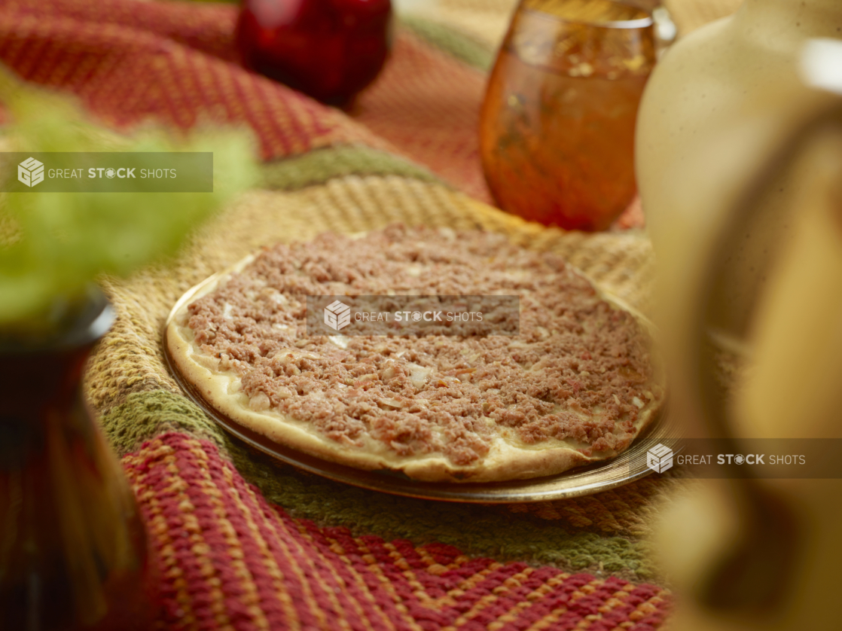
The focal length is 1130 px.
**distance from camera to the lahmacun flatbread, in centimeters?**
54.6

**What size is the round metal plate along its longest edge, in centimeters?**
20.9

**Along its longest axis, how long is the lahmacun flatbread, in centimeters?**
24.2

